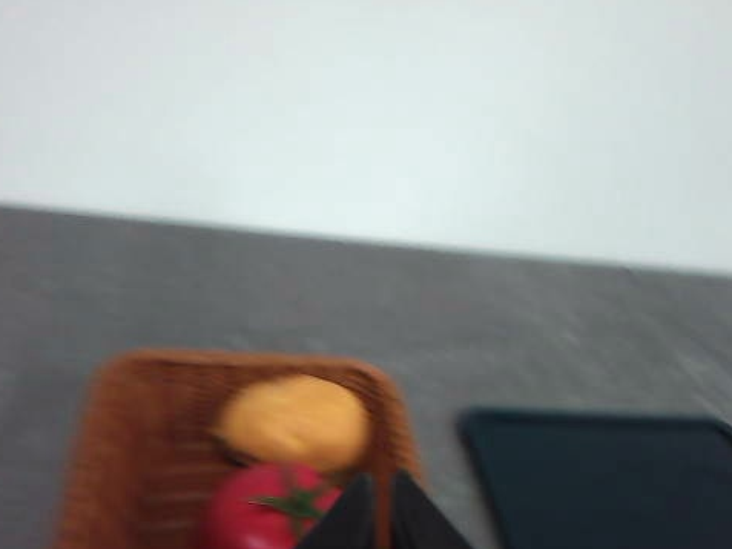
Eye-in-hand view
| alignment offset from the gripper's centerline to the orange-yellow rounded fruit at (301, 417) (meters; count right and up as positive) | (-0.052, -0.134) |
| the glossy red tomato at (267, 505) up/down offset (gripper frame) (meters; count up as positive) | -0.144 |
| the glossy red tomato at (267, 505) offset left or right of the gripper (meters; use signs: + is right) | -0.061 |
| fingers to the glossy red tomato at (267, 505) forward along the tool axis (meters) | 0.203 |
